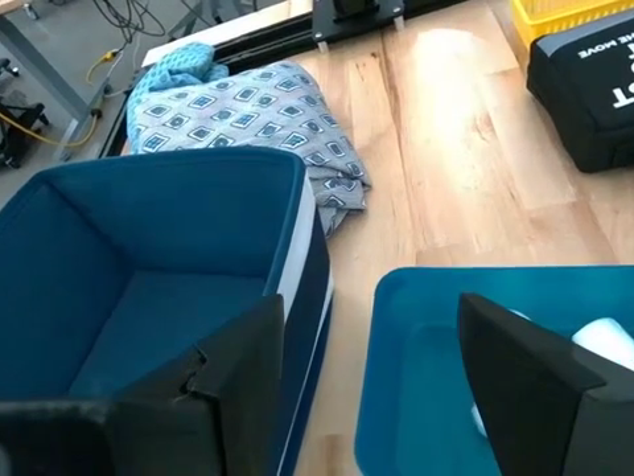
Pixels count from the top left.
What's the camera depth reading for the dark blue basket at (101, 265)? I need it in millimetres. Digits only.
Answer: 417
For this image, determine the depth of the surface at (542, 74). I need it in millimetres. Digits only.
Answer: 367
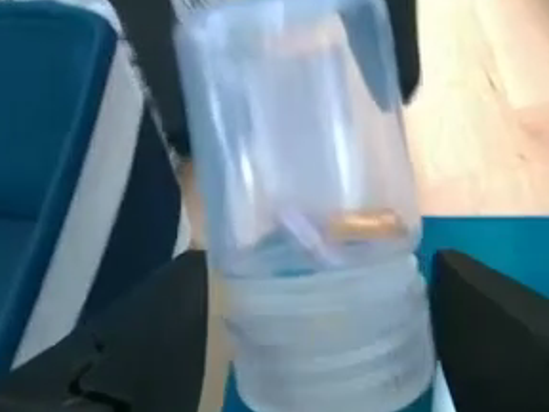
What's the camera depth reading for the surface at (469, 44)? I need it in millimetres. Digits only.
Answer: 324
For this image, determine the depth of the surface at (437, 29). I need it in millimetres. Digits only.
Answer: 335
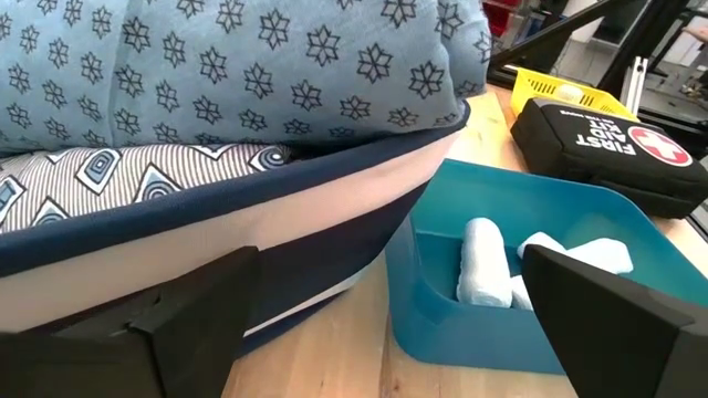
What's the camera depth reading for the surface at (518, 157)? I need it in millimetres. Digits only.
Answer: 433
For this image, determine the depth of the surface at (379, 50). I need it in millimetres. Digits only.
Answer: 94
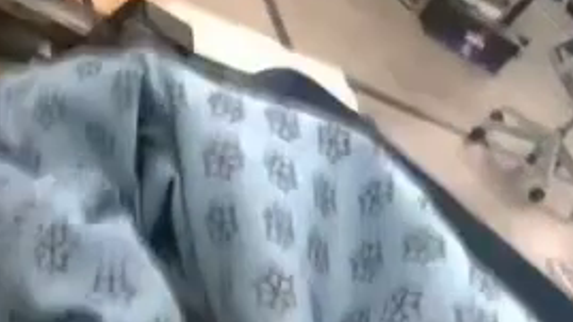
What's the camera depth reading for the light-blue star-patterned cloth at (222, 254)? I need it in millimetres. Digits only.
Answer: 157
For this image, determine the depth of the surface at (188, 218). I need it in millimetres. Digits only.
Answer: 161
